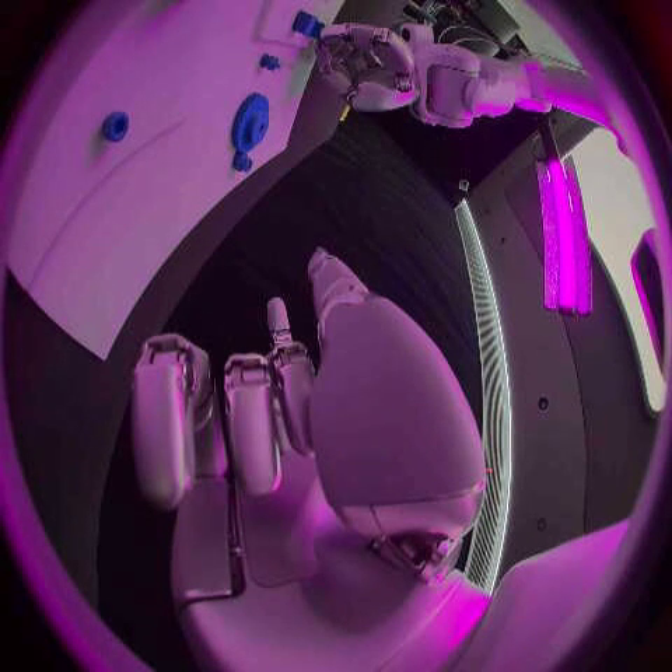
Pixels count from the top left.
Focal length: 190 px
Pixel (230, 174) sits 19.0 cm from the camera.
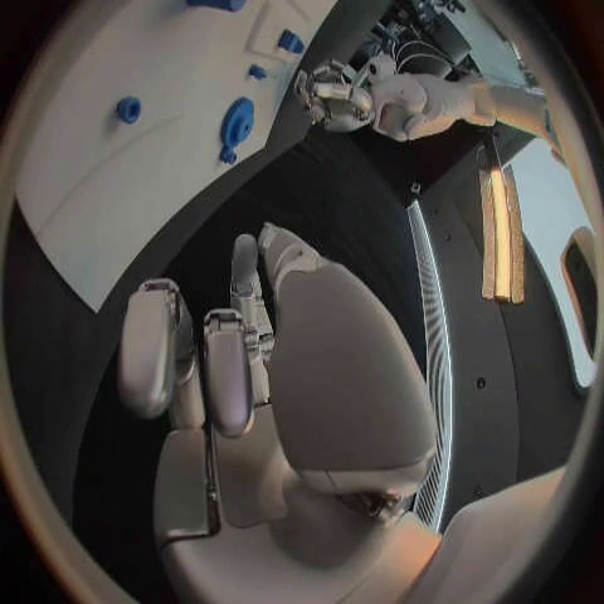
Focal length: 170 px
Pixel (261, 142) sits 29.4 cm from the camera.
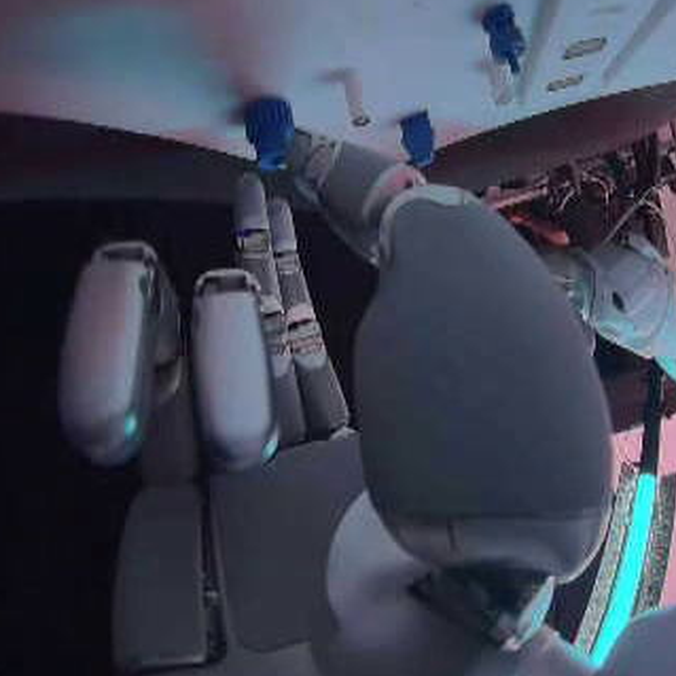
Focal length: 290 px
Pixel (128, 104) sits 7.3 cm from the camera.
